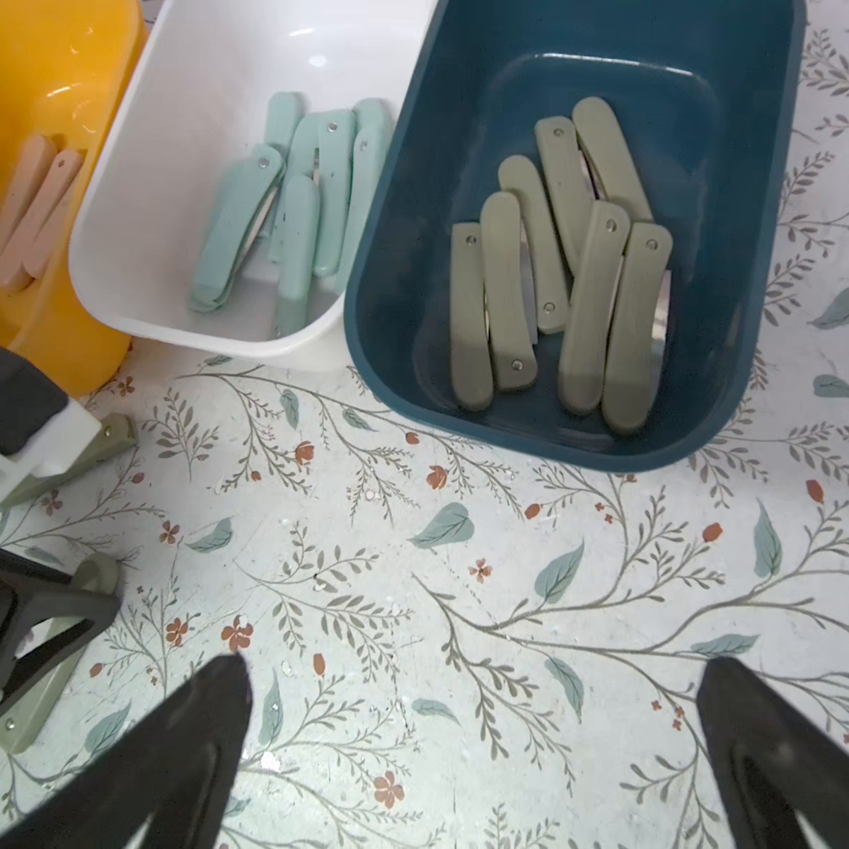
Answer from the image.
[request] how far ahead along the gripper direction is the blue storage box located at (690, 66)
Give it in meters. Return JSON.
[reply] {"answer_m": 0.262}
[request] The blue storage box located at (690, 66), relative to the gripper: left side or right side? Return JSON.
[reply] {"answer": "right"}
